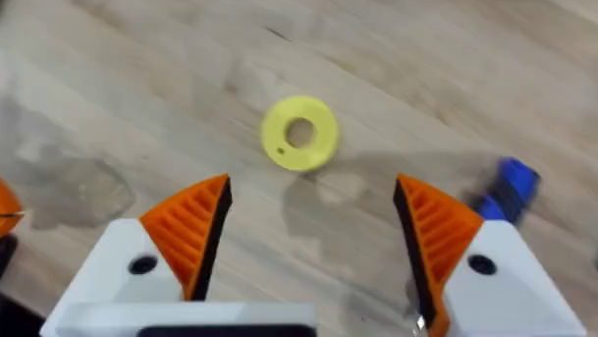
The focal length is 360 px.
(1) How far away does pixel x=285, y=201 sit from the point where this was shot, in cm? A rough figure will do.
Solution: 44 cm
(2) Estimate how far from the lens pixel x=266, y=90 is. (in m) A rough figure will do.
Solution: 0.44 m
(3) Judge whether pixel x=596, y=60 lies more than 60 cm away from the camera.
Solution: no
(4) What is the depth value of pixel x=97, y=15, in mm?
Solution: 448 mm
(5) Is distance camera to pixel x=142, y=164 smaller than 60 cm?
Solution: yes
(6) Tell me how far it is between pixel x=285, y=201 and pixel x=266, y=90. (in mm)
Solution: 138 mm
